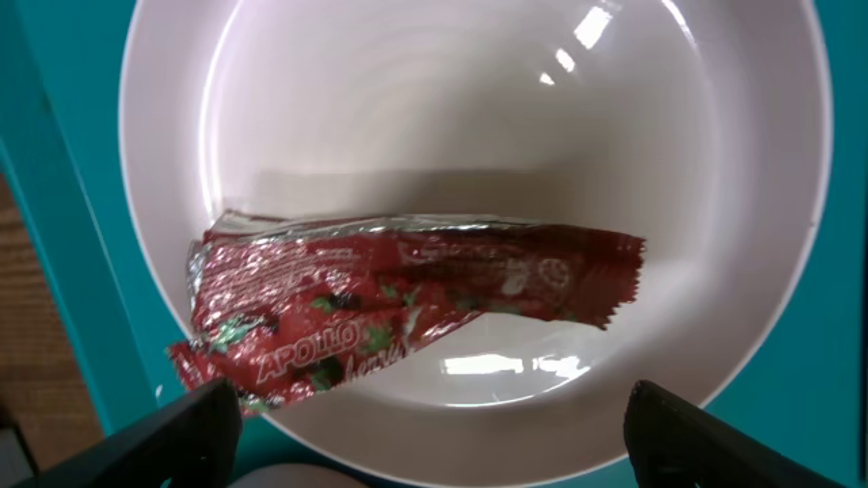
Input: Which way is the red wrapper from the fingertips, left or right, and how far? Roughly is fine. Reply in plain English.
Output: For the red wrapper: 1 inch to the left.
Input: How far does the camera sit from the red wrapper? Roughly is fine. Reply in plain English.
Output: Its depth is about 5 inches.
